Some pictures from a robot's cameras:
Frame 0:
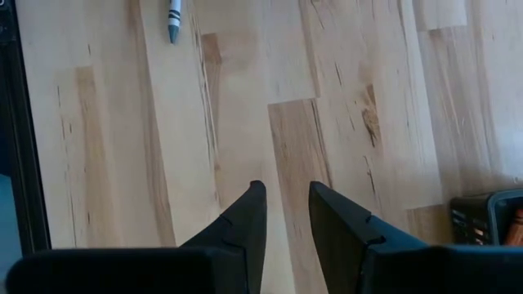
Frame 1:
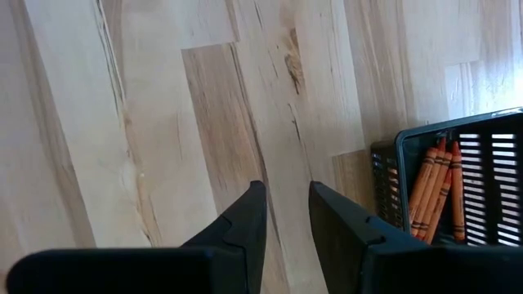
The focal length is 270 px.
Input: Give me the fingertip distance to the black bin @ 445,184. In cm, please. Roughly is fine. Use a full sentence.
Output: Measured at the fingertips, my distance to the black bin @ 445,184 is 20 cm.
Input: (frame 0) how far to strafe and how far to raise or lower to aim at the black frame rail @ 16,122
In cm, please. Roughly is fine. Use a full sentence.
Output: Aiming the tool tip at the black frame rail @ 16,122 without moving forward requires 21 cm to the left and 0 cm up.
